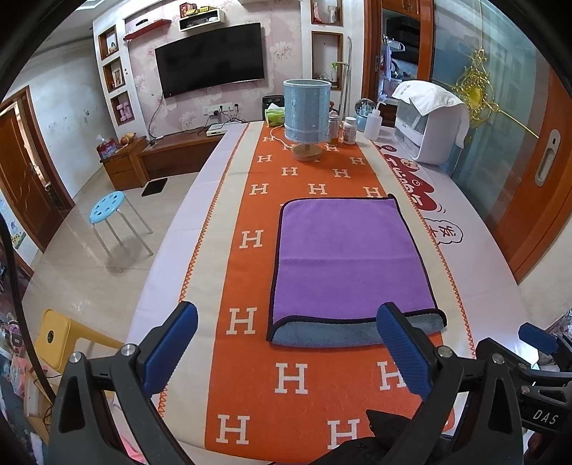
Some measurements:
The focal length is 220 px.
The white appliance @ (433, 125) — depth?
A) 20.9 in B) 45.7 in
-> A) 20.9 in
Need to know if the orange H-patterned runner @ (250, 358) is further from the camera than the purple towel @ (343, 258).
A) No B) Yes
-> A) No
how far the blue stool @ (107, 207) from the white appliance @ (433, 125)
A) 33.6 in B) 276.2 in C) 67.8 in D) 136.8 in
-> C) 67.8 in
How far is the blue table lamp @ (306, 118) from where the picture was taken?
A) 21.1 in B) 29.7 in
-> A) 21.1 in
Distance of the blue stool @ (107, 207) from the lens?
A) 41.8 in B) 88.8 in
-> A) 41.8 in
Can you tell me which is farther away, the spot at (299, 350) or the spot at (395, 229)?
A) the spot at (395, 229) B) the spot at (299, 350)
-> A) the spot at (395, 229)
